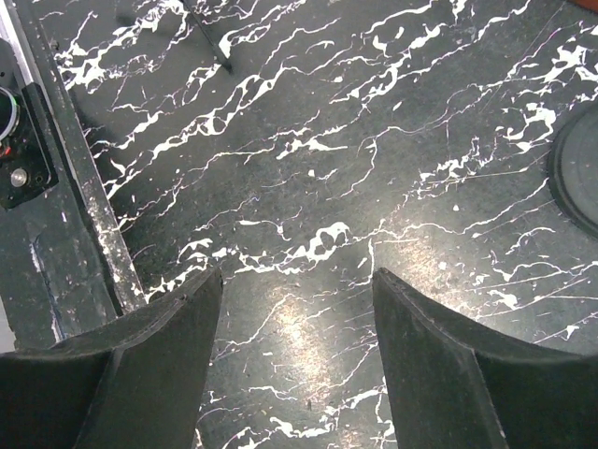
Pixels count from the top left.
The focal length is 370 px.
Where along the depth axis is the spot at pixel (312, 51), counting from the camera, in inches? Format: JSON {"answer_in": 13.6}
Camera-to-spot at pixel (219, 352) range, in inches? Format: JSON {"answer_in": 13.0}
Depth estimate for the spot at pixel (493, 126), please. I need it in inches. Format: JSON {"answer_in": 12.0}
